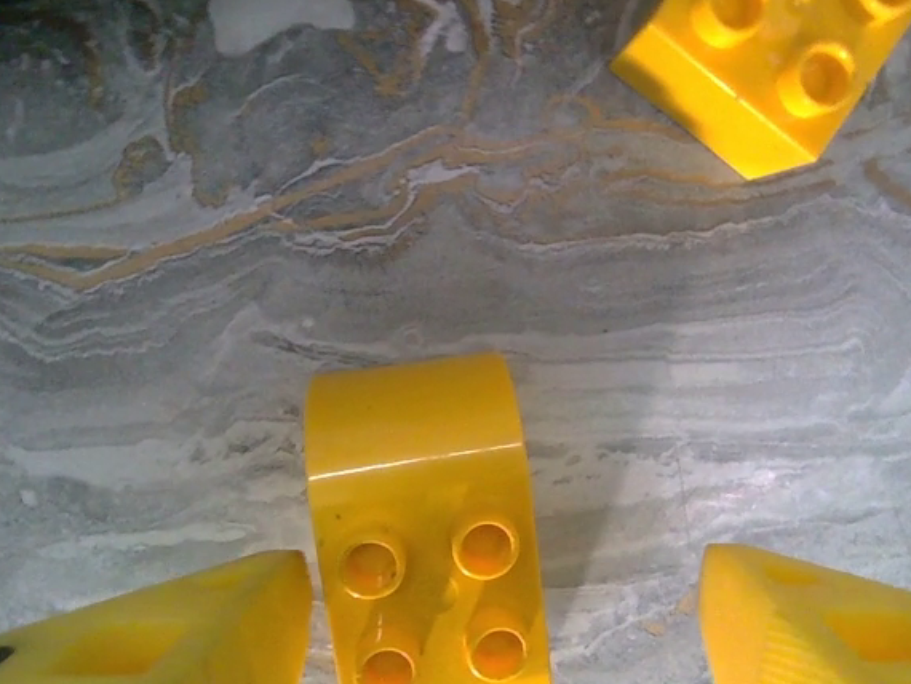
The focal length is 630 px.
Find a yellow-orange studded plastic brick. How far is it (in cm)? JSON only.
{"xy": [417, 473], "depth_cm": 9.0}
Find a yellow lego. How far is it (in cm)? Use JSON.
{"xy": [759, 53], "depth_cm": 8.7}
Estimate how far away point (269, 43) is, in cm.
9.8
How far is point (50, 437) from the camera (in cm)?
10.1
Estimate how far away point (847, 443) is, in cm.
11.8
